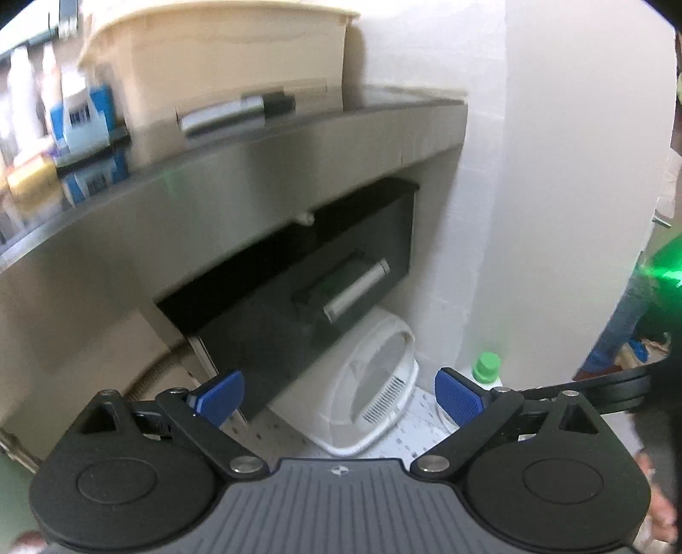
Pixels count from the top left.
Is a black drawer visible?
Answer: Yes
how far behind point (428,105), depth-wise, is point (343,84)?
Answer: 198 mm
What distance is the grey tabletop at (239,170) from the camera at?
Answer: 167 mm
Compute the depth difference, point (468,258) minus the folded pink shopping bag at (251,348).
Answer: No folded pink shopping bag in this image
